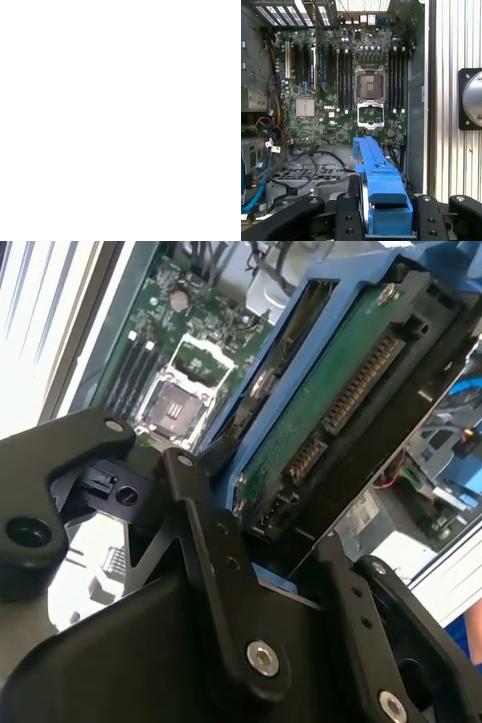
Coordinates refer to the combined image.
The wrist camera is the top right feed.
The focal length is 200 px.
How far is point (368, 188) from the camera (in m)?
0.10
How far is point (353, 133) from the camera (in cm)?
49.7
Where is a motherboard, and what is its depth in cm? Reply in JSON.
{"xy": [348, 85], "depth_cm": 48.7}
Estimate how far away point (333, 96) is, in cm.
49.0
